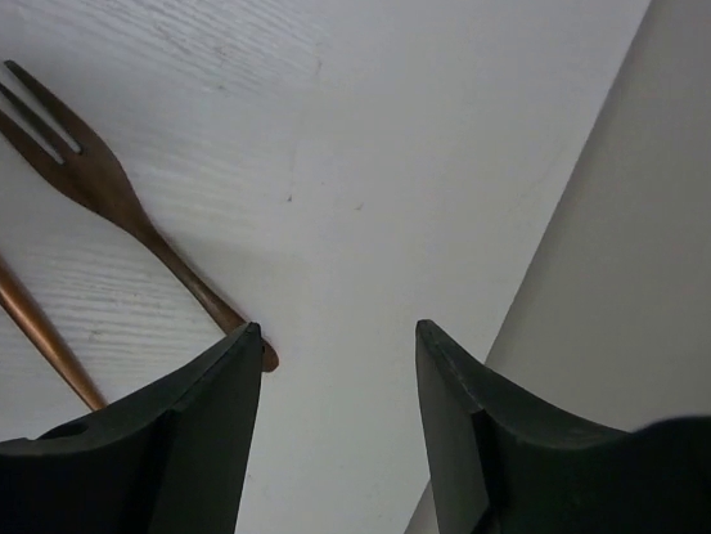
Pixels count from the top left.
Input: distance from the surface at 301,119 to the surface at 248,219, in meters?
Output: 0.050 meters.
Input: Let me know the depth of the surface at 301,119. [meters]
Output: 0.221 meters.
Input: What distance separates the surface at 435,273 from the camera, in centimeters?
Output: 29.5 centimeters.
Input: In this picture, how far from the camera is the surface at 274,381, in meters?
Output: 0.266 meters.
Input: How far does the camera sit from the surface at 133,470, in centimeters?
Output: 6.3 centimeters.
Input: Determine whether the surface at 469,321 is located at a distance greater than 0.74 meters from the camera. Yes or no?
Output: No.
